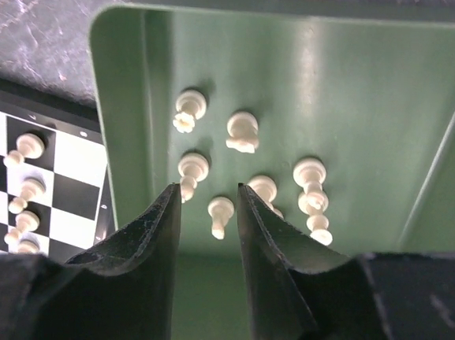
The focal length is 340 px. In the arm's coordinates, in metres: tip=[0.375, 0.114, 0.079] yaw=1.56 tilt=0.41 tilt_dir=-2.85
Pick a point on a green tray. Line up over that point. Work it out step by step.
Green tray: pixel (394, 91)
Going straight down, the gripper lands at: (222, 130)
Offset right in the picture ≈ 0.093 m
Offset up in the picture ≈ 0.028 m
Picture right, in the arm's axes = (cos(yaw), sin(yaw)) = (cos(1.56), sin(1.56)) = (0.011, 1.000)
Picture up, in the arm's axes = (-sin(yaw), cos(yaw)) = (-1.000, 0.011)
Move = offset right × picture right + offset up × picture up = 0.093 × (0.011, 1.000) + 0.028 × (-1.000, 0.011) = (-0.027, 0.093) m
Goal = tip + move = (0.375, 0.114) + (-0.027, 0.093) = (0.348, 0.207) m
Length of the move = √((-0.027)² + 0.093²) = 0.097 m
Lined up to begin with (within 0.02 m)? 0.097 ≥ 0.02, so no
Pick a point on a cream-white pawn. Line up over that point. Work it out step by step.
Cream-white pawn: pixel (29, 145)
Going straight down, the gripper lands at: (222, 130)
Offset right in the picture ≈ -0.114 m
Offset up in the picture ≈ -0.005 m
Picture right, in the arm's axes = (cos(yaw), sin(yaw)) = (cos(1.56), sin(1.56)) = (0.011, 1.000)
Picture up, in the arm's axes = (-sin(yaw), cos(yaw)) = (-1.000, 0.011)
Move = offset right × picture right + offset up × picture up = -0.114 × (0.011, 1.000) + (-0.005) × (-1.000, 0.011) = (0.004, -0.114) m
Goal = tip + move = (0.375, 0.114) + (0.004, -0.114) = (0.379, 0.000) m
Length of the move = √(0.004² + (-0.114)²) = 0.114 m
Lined up to begin with (within 0.02 m)? 0.114 ≥ 0.02, so no
